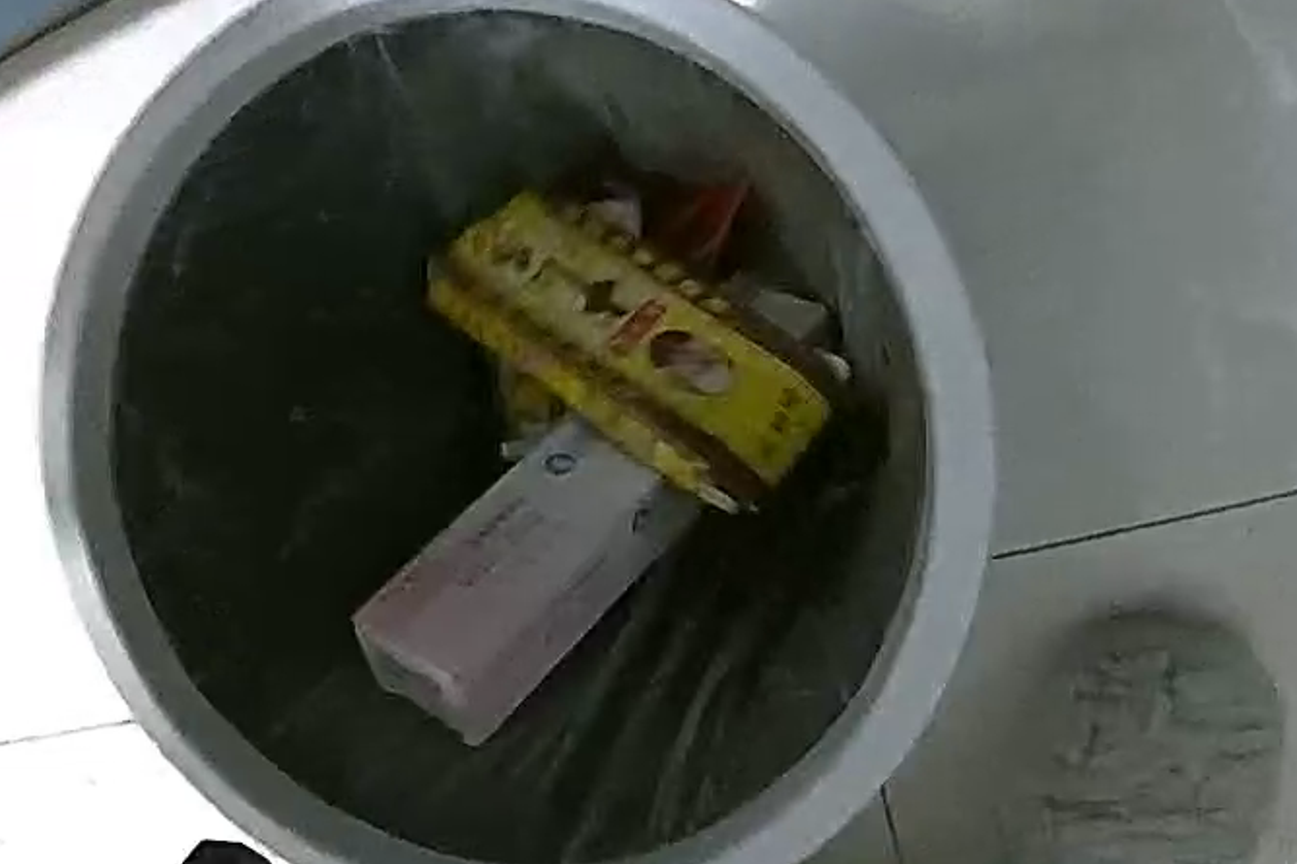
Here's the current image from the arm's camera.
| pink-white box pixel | 517,583 |
